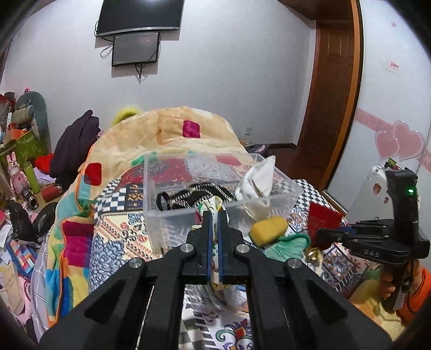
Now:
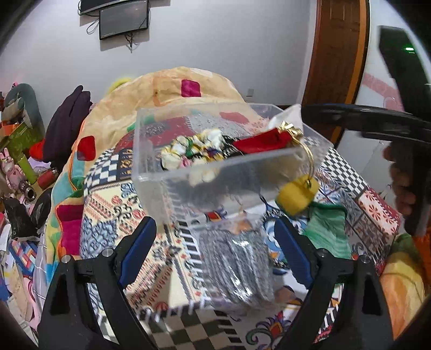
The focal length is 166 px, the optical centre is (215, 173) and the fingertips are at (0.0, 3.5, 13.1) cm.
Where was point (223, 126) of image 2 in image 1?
[217, 169]
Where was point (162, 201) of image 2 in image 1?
[160, 230]
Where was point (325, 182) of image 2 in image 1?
[299, 221]
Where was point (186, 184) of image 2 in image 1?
[180, 220]
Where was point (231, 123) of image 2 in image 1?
[224, 166]
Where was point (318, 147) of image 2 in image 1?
[293, 192]
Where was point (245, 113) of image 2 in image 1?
[238, 156]
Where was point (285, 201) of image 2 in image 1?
[254, 236]
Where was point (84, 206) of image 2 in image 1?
[95, 226]
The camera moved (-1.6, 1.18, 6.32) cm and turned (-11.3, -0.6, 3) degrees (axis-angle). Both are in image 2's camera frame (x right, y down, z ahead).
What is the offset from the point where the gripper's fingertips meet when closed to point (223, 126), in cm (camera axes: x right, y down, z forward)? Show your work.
Same point in image 1: (217, 169)
Lens distortion: too large to triangulate
Depth ~ 29.8 cm
Right of the camera ~ 1.5 cm
Down from the camera ~ -8.8 cm
Offset = (right, down, depth) - fingertips = (1.5, -8.8, 29.8) - (0.0, 3.5, 13.1) = (1.5, -12.3, 16.7) cm
If I closed now, would that point be between the fingertips? no
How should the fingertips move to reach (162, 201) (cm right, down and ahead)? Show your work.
Same point in image 1: (160, 230)
Lens distortion: small
Without the rotation = (160, 230) rotated by (11.3, 0.6, -3) degrees = (167, 198)
Parallax in x = 167 - 162 = 5 px, too small to triangulate
Depth ~ 14.1 cm
Right of the camera ~ -4.8 cm
Down from the camera ~ 2.5 cm
Offset = (right, down, depth) - fingertips = (-4.8, 2.5, 14.1) - (0.0, 3.5, 13.1) = (-4.8, -1.0, 1.0) cm
If I closed now, would that point be between the fingertips? maybe
